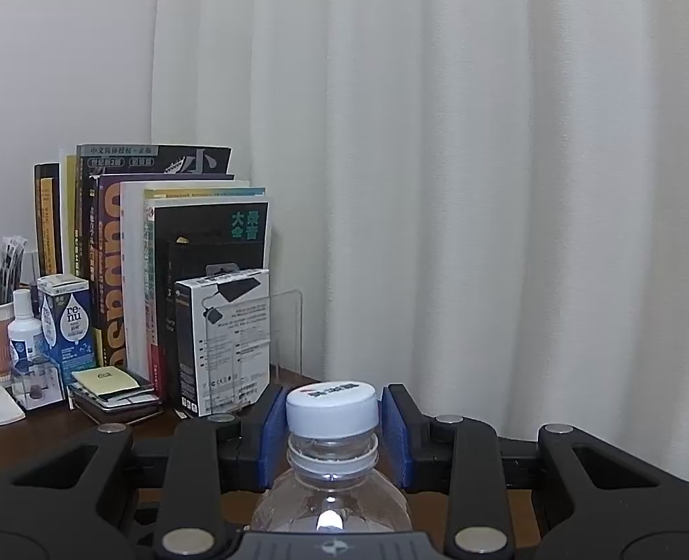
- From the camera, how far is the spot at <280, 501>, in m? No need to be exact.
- Roughly 0.14 m.
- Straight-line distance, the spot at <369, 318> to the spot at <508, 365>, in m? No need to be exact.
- Around 0.17 m, point to point.
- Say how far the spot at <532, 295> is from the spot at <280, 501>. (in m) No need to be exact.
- I get 0.42 m.
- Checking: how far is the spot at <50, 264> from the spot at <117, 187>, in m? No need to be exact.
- Straight line: 0.15 m.
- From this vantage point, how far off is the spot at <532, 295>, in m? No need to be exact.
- About 0.50 m from the camera.
